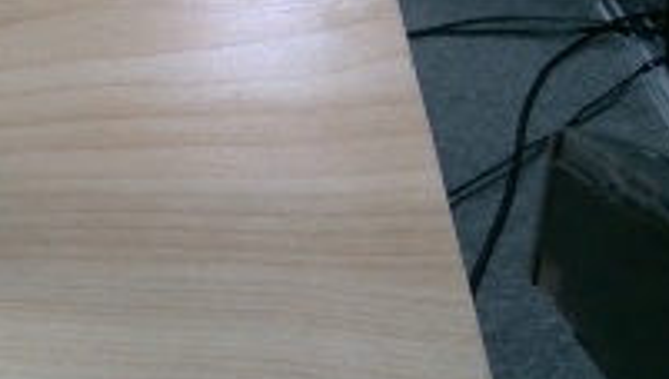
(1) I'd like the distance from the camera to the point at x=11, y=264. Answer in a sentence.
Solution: Measured from the camera, the point at x=11, y=264 is 0.135 m away.
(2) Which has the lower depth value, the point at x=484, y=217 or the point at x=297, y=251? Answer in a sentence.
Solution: Out of the point at x=484, y=217 and the point at x=297, y=251, closest to the camera is the point at x=297, y=251.
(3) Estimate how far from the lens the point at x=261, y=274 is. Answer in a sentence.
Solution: The camera depth at the point at x=261, y=274 is 0.143 m.
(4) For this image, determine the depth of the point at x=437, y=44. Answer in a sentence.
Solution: The distance between the lens and the point at x=437, y=44 is 1.110 m.
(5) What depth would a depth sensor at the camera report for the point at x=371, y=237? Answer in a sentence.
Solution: The point at x=371, y=237 has a depth from the camera of 0.153 m.
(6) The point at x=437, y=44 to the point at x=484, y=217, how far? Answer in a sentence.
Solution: Measured point to point, the point at x=437, y=44 and the point at x=484, y=217 are 0.308 m apart.
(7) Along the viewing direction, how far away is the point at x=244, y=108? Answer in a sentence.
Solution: The picture puts the point at x=244, y=108 at a depth of 0.172 m.
